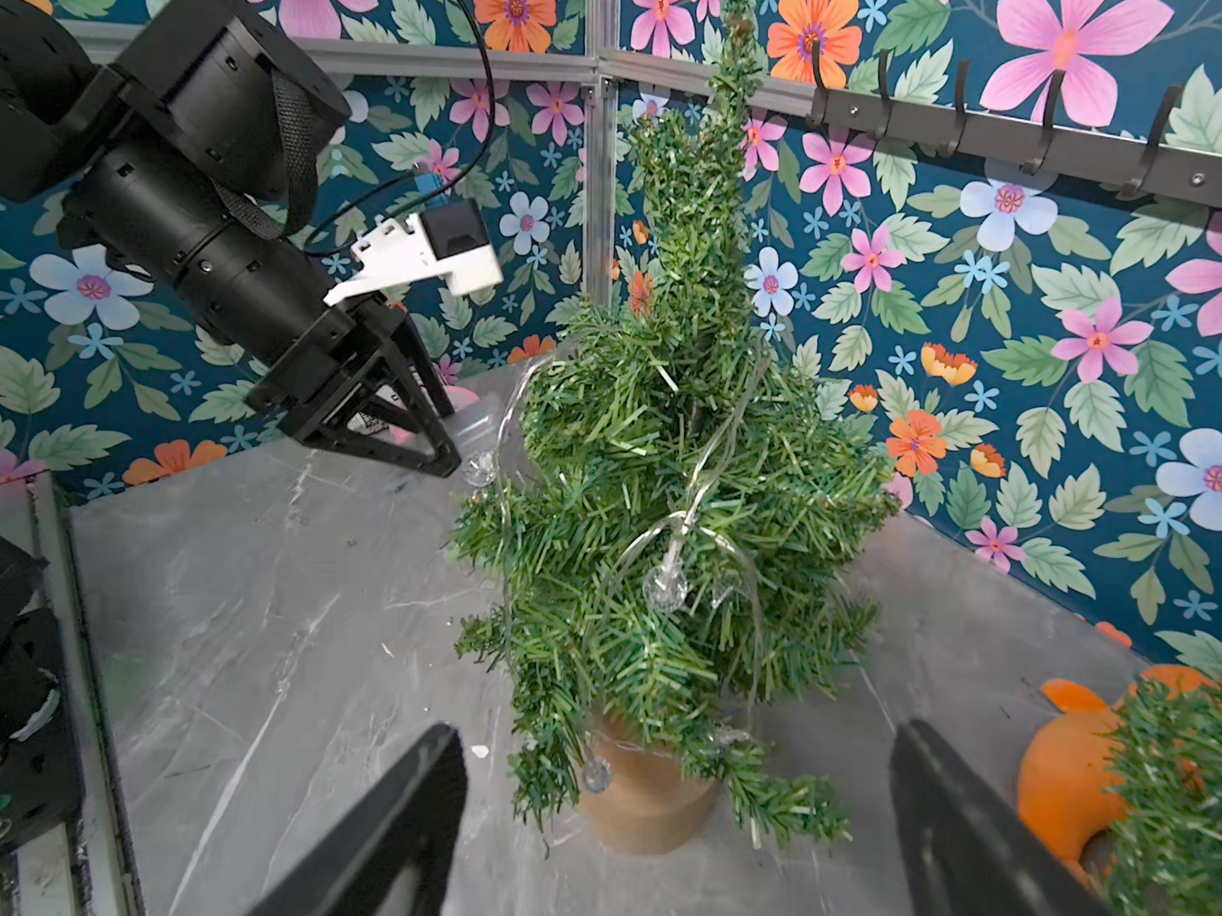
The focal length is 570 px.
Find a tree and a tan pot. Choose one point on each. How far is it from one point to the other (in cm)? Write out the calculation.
Tree: at (684, 524), depth ≈ 21.6 cm
Tan pot: at (645, 813), depth ≈ 36.7 cm
Offset across the image ≈ 19.9 cm
Depth offset = 36.7 - 21.6 = 15.1 cm
Total distance = sqrt(offset across the image^2 + depth offset^2) = sqrt(19.9^2 + 15.1^2) = 25.0 cm
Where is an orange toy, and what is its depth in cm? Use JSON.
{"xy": [1072, 806], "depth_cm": 39.2}
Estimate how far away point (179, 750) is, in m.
0.42
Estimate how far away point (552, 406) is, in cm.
25.1
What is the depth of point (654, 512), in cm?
23.5
